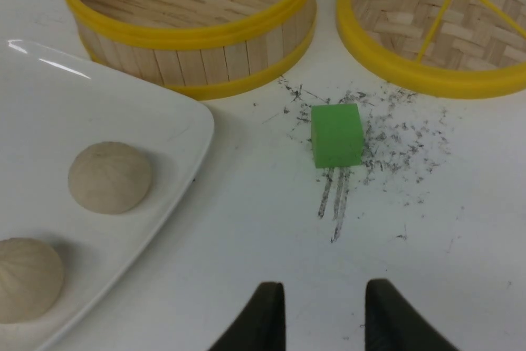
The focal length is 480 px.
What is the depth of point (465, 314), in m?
0.299
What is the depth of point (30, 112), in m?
0.391
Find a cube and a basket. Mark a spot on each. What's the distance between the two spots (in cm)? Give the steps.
Cube: at (337, 138), depth: about 34.1 cm
Basket: at (208, 45), depth: about 36.6 cm
Gap across the image: about 12.2 cm
Depth gap = 36.6 - 34.1 = 2.5 cm
Straight-line distance = sqrt(gap across the image^2 + depth gap^2) = sqrt(12.2^2 + 2.5^2) = 12.5 cm
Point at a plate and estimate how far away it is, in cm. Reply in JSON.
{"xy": [47, 104], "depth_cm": 39.6}
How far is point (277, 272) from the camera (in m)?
0.315
